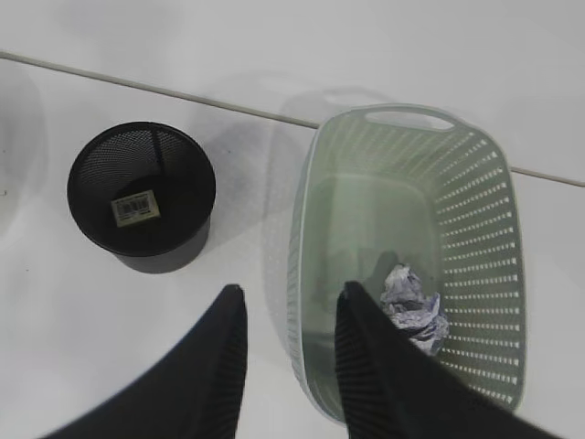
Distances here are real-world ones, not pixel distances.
[request] Work out how far the point at (306, 160) is from the point at (390, 133). No need to be exact. Tell me briefly.
[reply] It's about 0.08 meters.
[request] what depth is the point at (390, 133) at
No need to be exact. Tell me briefly.
[reply] Roughly 0.35 meters from the viewpoint.
[request] In this photo, does the point at (569, 134) lie less than 0.9 meters from the point the shot was taken from? (yes/no)
[reply] Yes.
